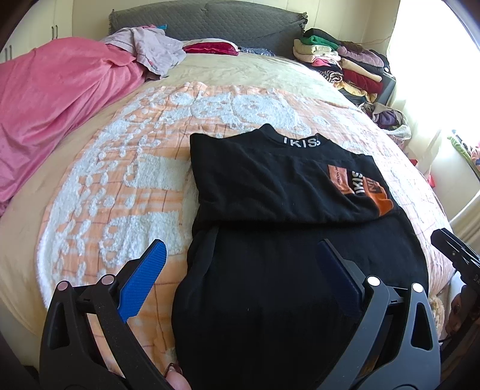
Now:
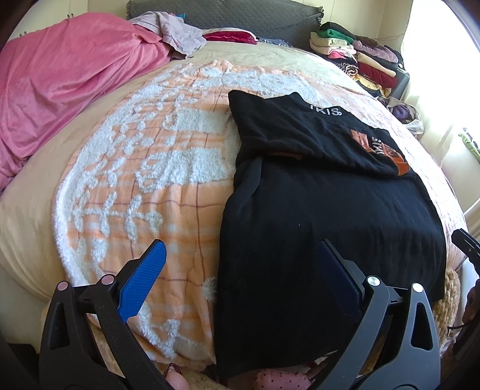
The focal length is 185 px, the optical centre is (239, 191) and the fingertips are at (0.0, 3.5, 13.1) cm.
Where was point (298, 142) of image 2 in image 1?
[258, 206]
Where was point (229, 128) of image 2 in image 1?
[189, 182]
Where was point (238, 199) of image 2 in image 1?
[188, 285]
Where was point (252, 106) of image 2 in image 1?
[213, 155]
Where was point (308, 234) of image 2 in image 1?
[257, 318]
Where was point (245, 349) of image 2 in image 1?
out of view
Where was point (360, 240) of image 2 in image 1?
[318, 315]
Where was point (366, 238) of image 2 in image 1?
[326, 312]
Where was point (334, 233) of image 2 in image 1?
[287, 312]
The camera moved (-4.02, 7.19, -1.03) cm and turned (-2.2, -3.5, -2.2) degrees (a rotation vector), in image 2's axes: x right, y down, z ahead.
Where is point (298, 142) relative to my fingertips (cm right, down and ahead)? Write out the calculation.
Same point in image 1: (258, 206)
Lens distortion: small
Corrected for the turn = (258, 206) rotated by (2.2, 3.5, 2.2) degrees = (269, 200)
Disparity in y = 200 − 142 = 58 px
Pixels from centre = 200 − 191 = 9 px
Depth = (focal length × move down − pixels from centre × move ahead) / disparity = (185 × 7.19 − 9 × (-1.03)) / 58 = (1330.15 − (-9.27)) / 58 = 1339.42 / 58 = 23.1 cm
Right of the camera ≈ 7.7 cm
Down from the camera ≈ -6.4 cm
From the fingertips = (right, down, depth) − fingertips = (7.7, -6.4, 23.1) − (0.0, 3.5, 13.1) = (7.7, -9.9, 10.0) cm
Would the fingertips close on that exact spot? no
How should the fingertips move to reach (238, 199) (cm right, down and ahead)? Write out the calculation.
Same point in image 1: (188, 285)
Lens distortion: too large to triangulate
Depth by eye ≈ 15.9 cm
Right of the camera = (x − centre x) × depth / focal length = (238 − 239) × 15.9 / 185 = -0.1 cm
Down from the camera = (y − centre y) × depth / focal length = (199 − 191) × 15.9 / 185 = 0.7 cm
From the fingertips = (right, down, depth) − fingertips = (-0.1, 0.7, 15.9) − (0.0, 3.5, 13.1) = (-0.1, -2.8, 2.8) cm
Would the fingertips close on that exact spot? no
